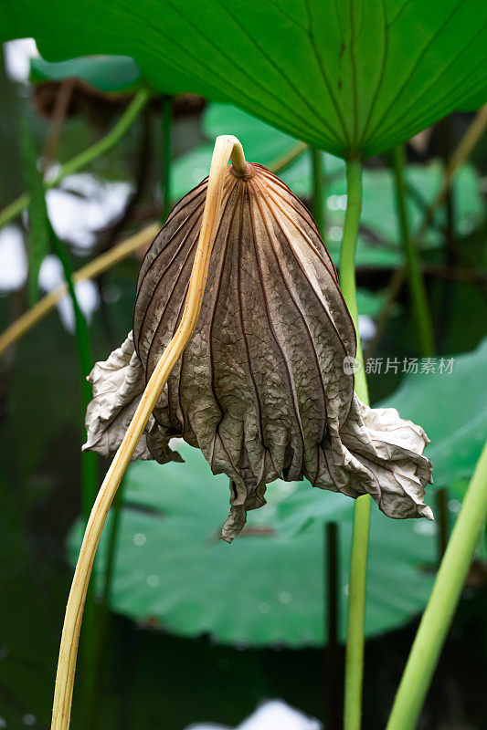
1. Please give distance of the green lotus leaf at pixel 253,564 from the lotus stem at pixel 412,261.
~38.0 cm
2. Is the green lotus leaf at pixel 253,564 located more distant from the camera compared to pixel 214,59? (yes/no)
Yes.
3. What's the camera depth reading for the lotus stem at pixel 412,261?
About 94.8 cm.
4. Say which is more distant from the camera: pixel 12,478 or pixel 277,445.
Pixel 12,478 is deeper.
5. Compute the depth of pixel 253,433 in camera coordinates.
I'd say 59.1 cm.
